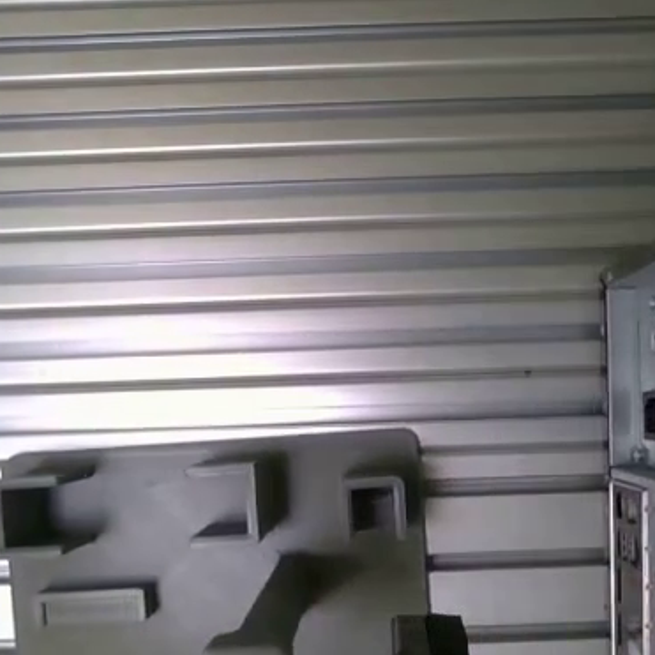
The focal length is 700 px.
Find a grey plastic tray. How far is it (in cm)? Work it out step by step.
Location: (189, 578)
Edges: (17, 618), (425, 584)
Span in the image = sqrt((425 - 17)**2 + (618 - 584)**2) = 409 px
Physical span ~ 21.4 cm
Depth = focal length * physical span / span in the image = 700 * 21.4 / 409 = 36.6 cm
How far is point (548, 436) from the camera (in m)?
0.364
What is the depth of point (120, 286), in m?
0.364
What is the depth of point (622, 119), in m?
0.356
